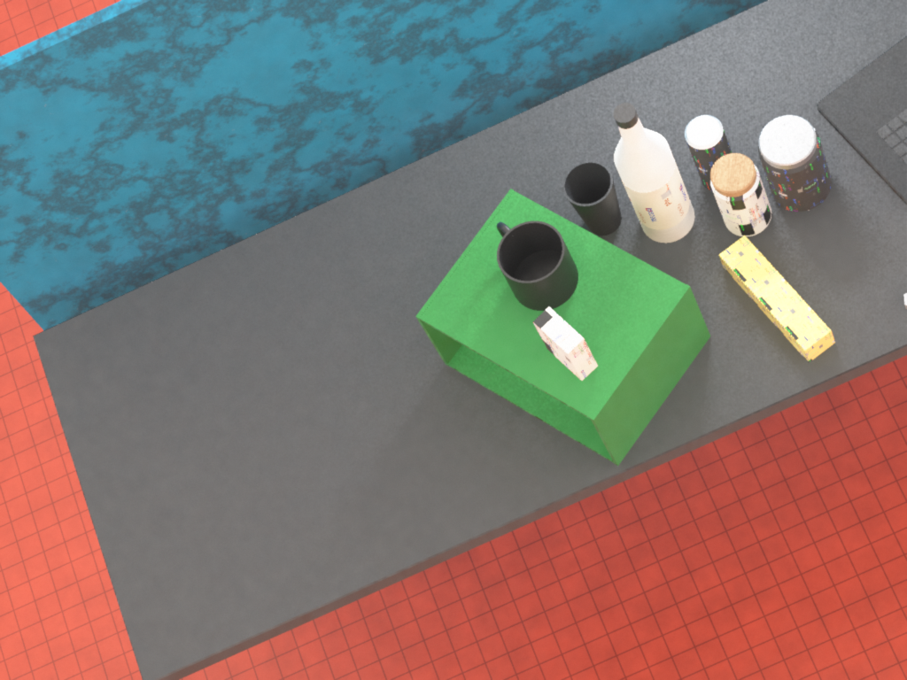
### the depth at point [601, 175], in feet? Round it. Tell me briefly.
The camera is 13 feet from point [601, 175].

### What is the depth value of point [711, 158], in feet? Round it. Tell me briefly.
Looks like 13 feet.

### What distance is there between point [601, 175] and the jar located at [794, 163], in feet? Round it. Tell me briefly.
roughly 1 foot

